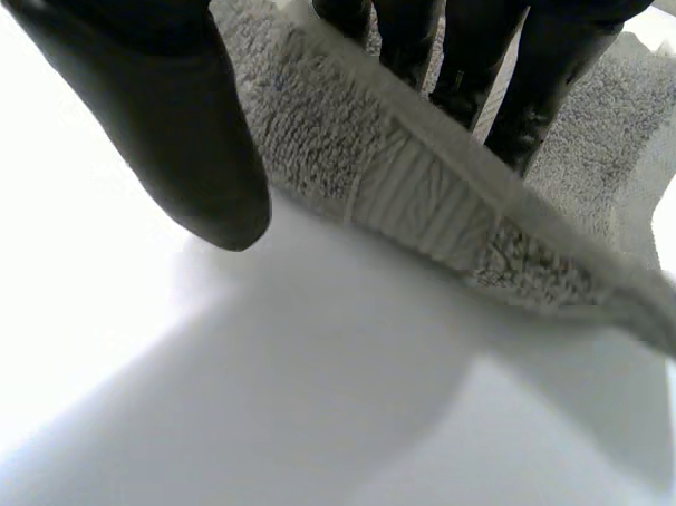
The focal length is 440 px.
Would you say the surface at <223, 444> sits under 30cm away from the camera? True or false? True.
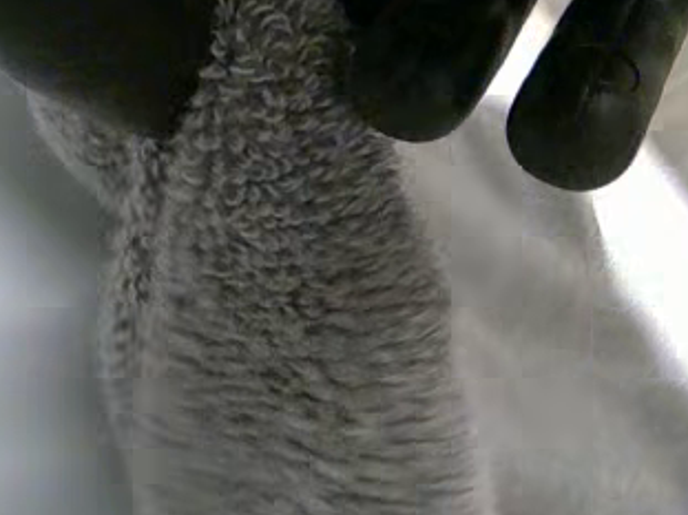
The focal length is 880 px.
Would you say the surface at <3, 330> sits under 20cm away from the camera? True or false? False.
